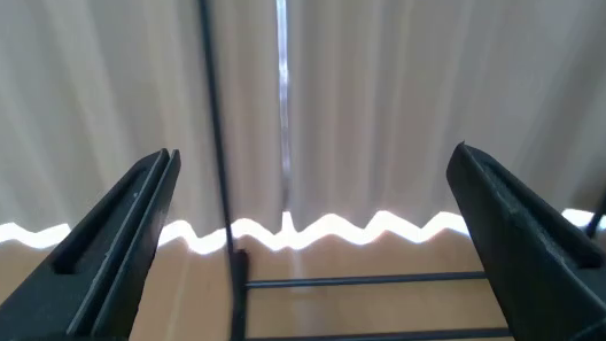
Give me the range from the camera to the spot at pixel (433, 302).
approx. 0.931 m
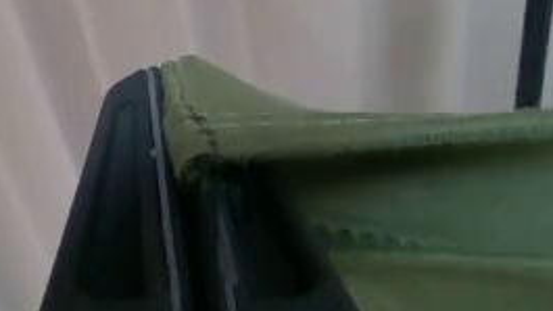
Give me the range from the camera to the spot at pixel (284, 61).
approx. 0.902 m
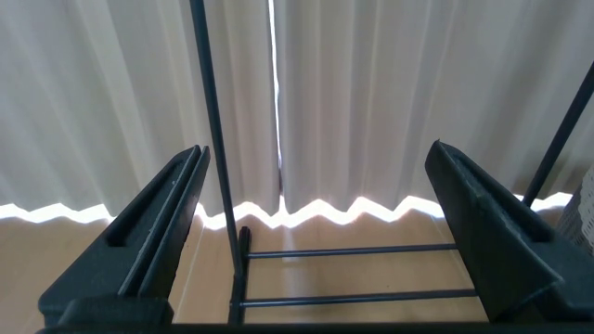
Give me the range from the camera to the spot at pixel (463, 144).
approx. 0.954 m
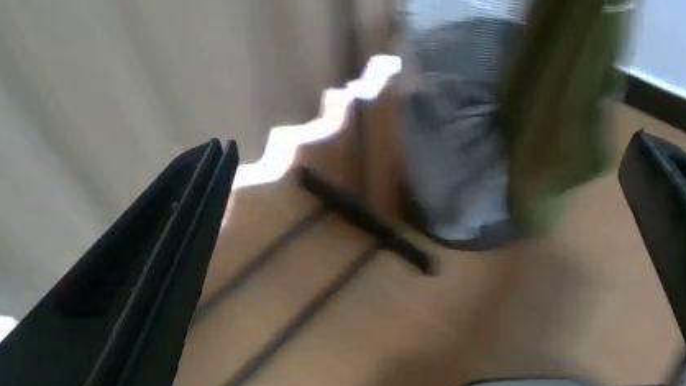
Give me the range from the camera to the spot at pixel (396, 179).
approx. 1.246 m
